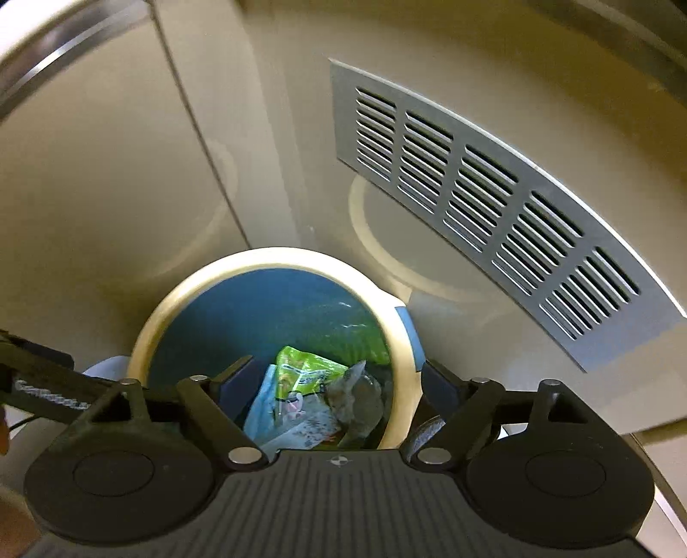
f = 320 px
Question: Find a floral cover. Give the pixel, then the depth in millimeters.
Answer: I'd need a view that shows the floral cover, and this one doesn't.

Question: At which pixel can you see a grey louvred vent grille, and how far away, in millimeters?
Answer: (494,193), 139 millimetres

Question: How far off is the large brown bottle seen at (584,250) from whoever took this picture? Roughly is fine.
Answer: I don't see a large brown bottle.

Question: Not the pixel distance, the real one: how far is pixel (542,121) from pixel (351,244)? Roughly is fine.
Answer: Around 235 millimetres.

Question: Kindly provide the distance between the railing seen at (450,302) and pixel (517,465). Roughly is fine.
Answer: I can't tell, because I don't see any railing.

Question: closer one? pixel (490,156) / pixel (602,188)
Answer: Pixel (602,188) is closer to the camera.

